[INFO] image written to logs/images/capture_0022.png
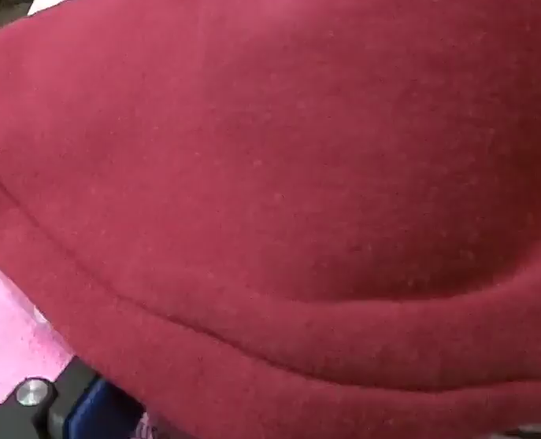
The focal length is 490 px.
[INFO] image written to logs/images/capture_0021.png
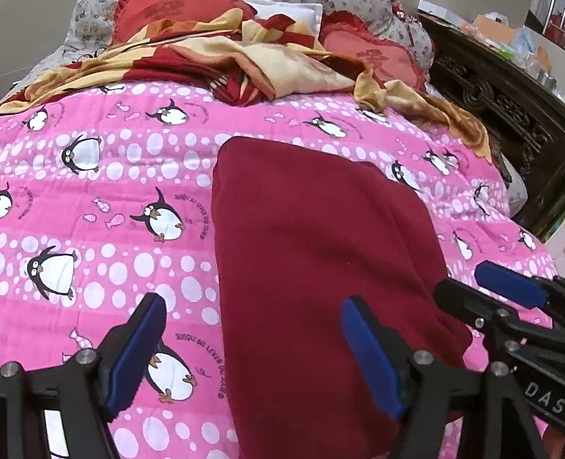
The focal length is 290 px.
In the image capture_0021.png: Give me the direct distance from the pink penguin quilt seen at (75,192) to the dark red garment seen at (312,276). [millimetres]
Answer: 246mm
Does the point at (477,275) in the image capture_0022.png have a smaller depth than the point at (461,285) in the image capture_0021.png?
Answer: yes
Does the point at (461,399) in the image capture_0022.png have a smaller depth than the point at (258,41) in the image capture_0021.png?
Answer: yes
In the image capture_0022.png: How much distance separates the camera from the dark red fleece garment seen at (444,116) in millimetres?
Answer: 64mm
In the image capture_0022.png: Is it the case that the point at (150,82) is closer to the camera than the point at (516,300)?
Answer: no
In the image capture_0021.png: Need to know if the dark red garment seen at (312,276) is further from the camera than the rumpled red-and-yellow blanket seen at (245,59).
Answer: no
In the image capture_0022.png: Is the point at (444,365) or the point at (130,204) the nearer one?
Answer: the point at (444,365)
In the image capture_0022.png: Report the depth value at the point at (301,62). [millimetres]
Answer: 75mm
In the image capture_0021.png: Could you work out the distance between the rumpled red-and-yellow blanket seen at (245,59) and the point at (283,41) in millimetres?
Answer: 221mm
